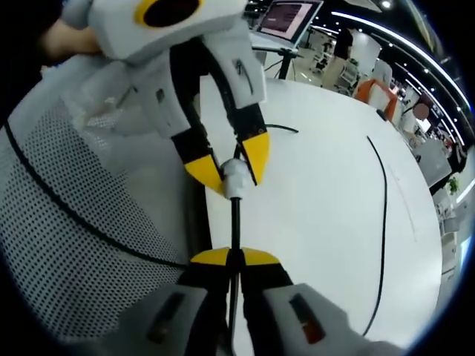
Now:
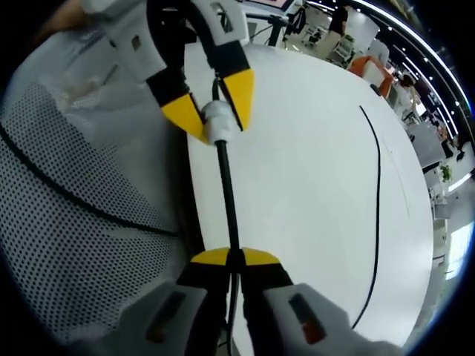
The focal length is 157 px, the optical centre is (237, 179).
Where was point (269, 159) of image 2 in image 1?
[280, 198]
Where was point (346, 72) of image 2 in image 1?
[353, 100]
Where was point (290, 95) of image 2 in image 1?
[300, 132]
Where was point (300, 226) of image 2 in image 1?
[307, 260]
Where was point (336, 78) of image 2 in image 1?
[344, 109]
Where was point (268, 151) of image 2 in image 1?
[279, 190]
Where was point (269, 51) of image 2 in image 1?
[279, 85]
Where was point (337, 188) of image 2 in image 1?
[343, 222]
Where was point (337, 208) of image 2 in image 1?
[343, 241]
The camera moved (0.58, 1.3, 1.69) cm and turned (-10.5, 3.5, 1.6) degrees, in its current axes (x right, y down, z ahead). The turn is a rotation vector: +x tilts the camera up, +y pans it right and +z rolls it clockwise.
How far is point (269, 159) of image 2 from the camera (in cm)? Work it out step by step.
Same point in image 1: (280, 198)
Lens distortion: small
With the camera's turn undone = (280, 198) rotated by (10.5, -3.5, -1.6) degrees = (270, 168)
Disparity in y = 168 - 159 = 9 px, too small to triangulate
Depth by eye ~ 22.3 cm
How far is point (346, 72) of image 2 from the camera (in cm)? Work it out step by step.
Same point in image 1: (353, 100)
Lens distortion: too large to triangulate
Depth by eye ~ 52.2 cm
